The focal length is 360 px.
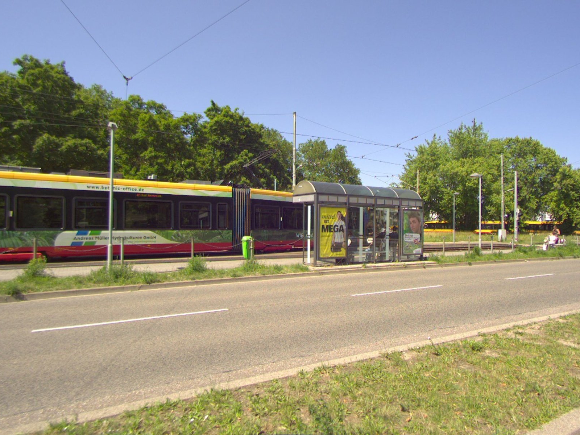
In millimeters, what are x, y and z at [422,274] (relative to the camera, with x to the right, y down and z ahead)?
(4262, 1778, 11476)

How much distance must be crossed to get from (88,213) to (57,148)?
18.6m

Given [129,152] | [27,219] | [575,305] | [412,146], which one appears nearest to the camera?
[575,305]

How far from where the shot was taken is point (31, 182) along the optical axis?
13.2 m

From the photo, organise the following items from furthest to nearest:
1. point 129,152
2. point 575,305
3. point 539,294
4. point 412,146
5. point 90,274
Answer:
point 412,146, point 129,152, point 90,274, point 539,294, point 575,305

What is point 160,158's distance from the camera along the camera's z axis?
34.9 m

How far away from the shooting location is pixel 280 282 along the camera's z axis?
984 cm

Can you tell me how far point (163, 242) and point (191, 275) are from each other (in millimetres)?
6556

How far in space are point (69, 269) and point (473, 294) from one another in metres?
10.9

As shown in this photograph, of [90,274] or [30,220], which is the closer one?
[90,274]

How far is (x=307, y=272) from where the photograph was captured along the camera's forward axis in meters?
11.6

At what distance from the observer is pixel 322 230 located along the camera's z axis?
12716 mm

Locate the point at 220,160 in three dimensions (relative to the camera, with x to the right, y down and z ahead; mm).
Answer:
(-8629, -6820, 44524)

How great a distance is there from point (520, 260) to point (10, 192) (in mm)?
21517

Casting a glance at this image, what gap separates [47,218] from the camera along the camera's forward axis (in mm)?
13404

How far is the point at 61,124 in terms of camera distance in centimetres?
3247

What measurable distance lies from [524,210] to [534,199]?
8539 millimetres

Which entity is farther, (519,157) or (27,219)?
(519,157)

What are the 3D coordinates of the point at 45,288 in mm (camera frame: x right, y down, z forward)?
(-5590, 1565, 8139)

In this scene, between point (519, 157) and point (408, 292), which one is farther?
point (519, 157)

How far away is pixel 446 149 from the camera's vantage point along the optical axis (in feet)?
243

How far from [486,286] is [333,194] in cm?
569

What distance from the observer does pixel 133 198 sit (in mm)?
15109
